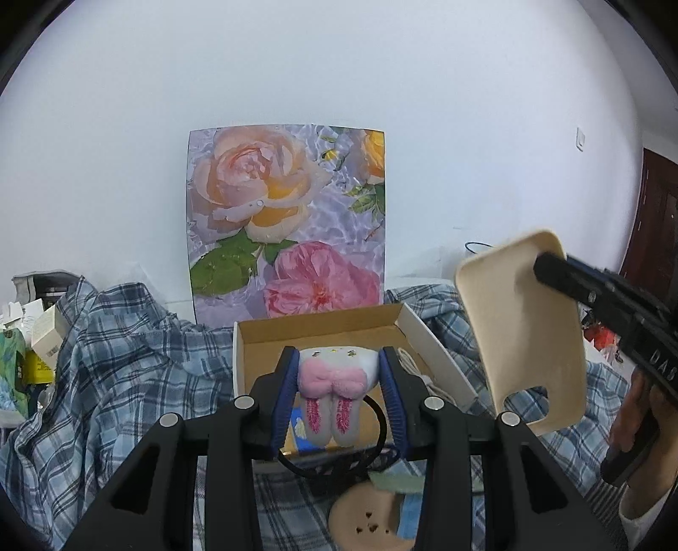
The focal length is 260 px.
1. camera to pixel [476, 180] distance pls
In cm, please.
52.5 cm
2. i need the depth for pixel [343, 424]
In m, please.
0.104 m
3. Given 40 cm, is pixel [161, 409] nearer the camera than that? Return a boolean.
True
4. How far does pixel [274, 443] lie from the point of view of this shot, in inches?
2.7 in
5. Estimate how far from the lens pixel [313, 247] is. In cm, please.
37.3 cm
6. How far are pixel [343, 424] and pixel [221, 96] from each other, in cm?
44.8 cm
